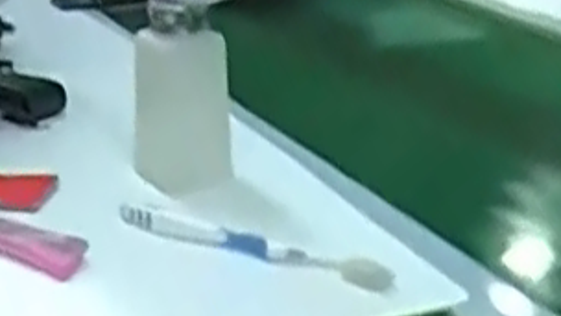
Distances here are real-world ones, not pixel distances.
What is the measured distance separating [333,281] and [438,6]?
2.884ft

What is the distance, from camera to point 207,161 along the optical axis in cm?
86.7

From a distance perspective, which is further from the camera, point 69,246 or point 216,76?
point 216,76

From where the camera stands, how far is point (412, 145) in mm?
1723

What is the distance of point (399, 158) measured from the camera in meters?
1.737

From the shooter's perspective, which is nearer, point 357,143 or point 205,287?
point 205,287

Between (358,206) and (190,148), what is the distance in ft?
0.431

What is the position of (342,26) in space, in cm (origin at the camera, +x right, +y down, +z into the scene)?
(7.9, -16.8, 146.0)

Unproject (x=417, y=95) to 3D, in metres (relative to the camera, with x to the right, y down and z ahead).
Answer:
(0.194, -0.089, 1.625)

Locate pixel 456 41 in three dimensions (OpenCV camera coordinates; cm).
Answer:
(23.9, -15.9, 156.5)

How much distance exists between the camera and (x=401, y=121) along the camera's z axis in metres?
1.670

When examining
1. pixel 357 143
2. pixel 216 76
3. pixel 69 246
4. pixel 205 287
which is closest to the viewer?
pixel 69 246

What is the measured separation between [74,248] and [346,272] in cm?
16.0

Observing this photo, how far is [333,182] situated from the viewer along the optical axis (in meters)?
0.842

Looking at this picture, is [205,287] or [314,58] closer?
[205,287]

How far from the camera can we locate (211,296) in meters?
0.732

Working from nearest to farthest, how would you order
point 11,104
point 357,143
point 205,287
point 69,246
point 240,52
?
1. point 69,246
2. point 205,287
3. point 11,104
4. point 240,52
5. point 357,143

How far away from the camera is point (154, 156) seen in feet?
2.775

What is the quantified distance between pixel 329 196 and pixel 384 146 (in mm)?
883

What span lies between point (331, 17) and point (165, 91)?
67.1 centimetres

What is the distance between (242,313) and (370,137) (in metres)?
0.993

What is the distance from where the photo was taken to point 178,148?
0.848 metres

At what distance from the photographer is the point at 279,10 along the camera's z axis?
1.383 meters
